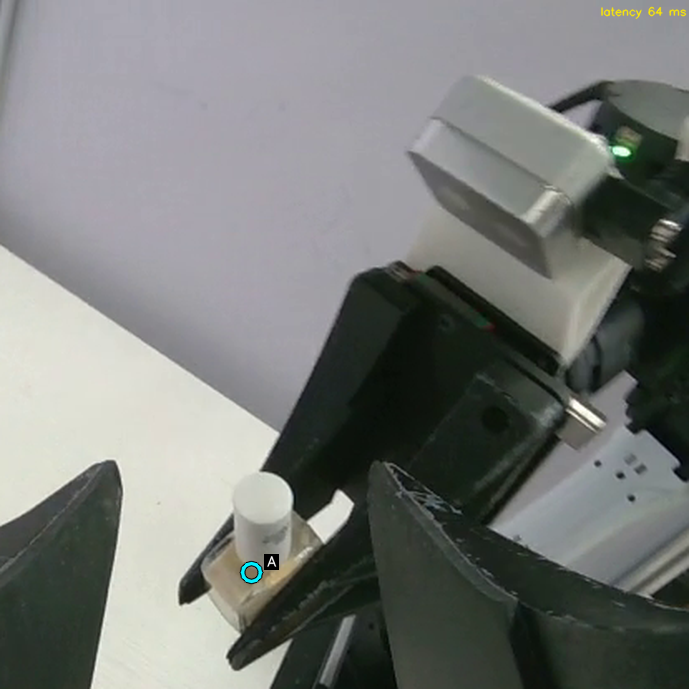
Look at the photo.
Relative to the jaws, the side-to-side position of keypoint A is 0.002 meters to the right.
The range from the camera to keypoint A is 0.193 meters.
